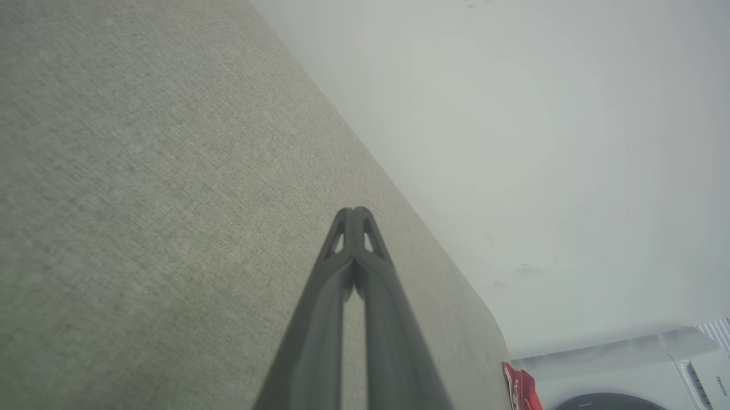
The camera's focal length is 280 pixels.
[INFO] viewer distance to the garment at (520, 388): 50.0 centimetres.
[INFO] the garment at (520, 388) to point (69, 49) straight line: 73.1 centimetres.
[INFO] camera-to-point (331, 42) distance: 54.4 centimetres.
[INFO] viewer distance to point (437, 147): 64.0 centimetres.
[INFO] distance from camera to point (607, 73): 51.3 centimetres.
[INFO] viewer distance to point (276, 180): 23.5 centimetres.
